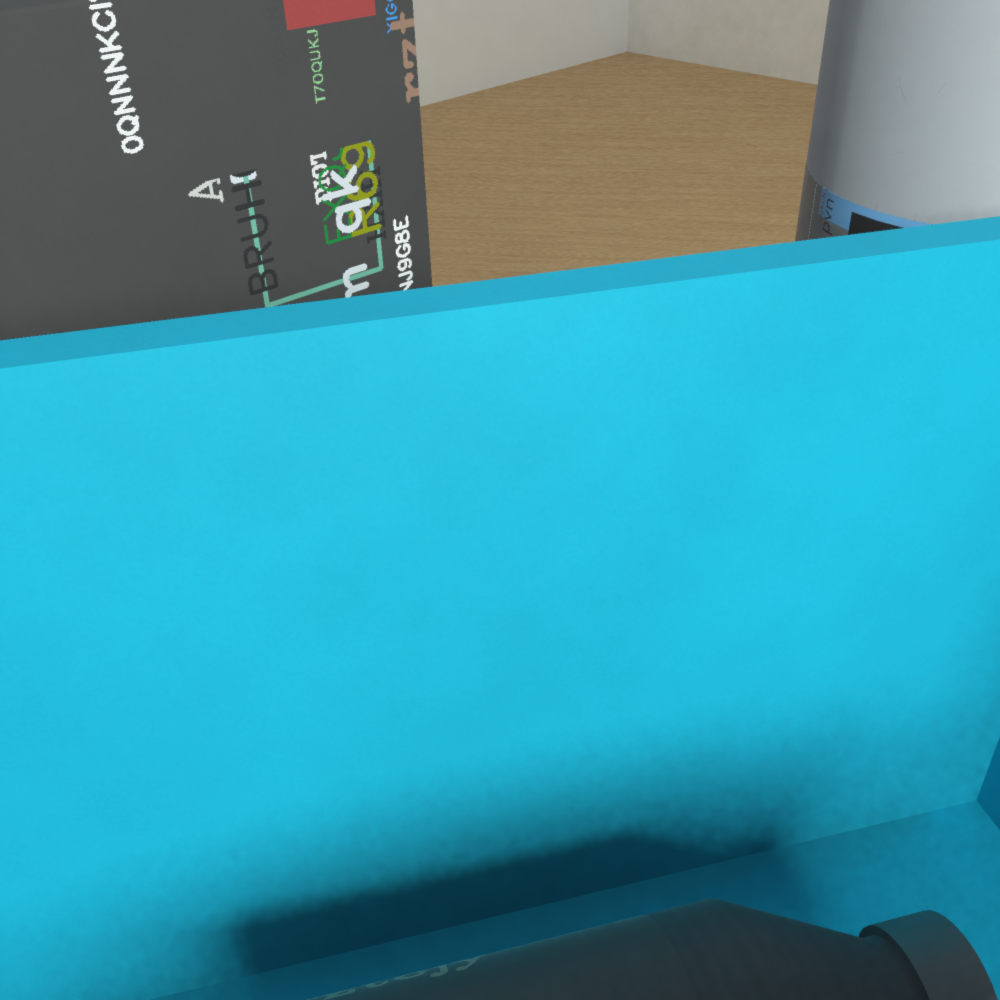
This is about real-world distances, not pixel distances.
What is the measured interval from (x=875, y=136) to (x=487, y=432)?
0.124 meters

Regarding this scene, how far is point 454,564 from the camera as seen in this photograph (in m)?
0.195

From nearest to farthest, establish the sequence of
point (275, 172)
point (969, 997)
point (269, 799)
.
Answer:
point (969, 997), point (269, 799), point (275, 172)

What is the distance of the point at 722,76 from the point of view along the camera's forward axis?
148.30 inches

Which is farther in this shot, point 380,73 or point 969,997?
point 380,73

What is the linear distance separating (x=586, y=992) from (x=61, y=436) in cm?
13.0

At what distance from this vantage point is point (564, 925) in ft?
0.850

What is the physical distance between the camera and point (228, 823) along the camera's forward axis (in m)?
0.219

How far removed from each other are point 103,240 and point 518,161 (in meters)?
2.903

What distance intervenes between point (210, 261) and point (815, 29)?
3.818 m

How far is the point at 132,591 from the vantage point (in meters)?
0.180

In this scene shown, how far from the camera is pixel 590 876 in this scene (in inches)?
10.32

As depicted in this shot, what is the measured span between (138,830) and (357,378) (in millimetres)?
112

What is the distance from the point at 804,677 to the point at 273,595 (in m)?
0.125

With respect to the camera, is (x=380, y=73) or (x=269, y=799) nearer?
(x=269, y=799)

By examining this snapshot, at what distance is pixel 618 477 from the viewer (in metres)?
0.193

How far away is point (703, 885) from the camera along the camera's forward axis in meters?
0.267

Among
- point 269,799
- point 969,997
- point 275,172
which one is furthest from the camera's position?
point 275,172

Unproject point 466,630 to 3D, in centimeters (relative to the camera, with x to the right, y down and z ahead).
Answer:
(-0.7, 2.6, 20.5)

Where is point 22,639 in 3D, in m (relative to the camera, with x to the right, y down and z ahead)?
(-0.084, 0.024, 0.180)

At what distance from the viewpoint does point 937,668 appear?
24.9cm

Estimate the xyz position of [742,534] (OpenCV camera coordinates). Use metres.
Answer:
(0.049, 0.007, 0.209)
